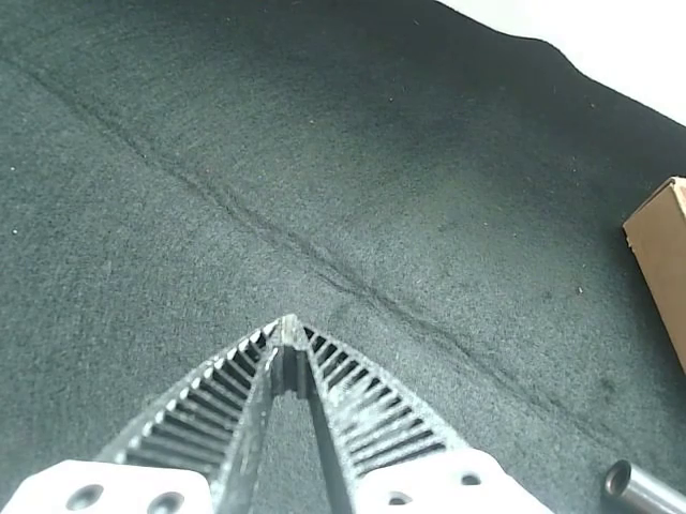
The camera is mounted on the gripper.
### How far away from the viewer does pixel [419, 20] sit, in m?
about 0.368 m

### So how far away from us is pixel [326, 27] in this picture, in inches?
about 13.2 in

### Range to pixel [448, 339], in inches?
about 8.7 in

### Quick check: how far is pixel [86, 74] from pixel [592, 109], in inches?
about 13.2 in

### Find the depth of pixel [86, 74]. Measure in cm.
about 26.1 cm

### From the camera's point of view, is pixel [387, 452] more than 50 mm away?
yes

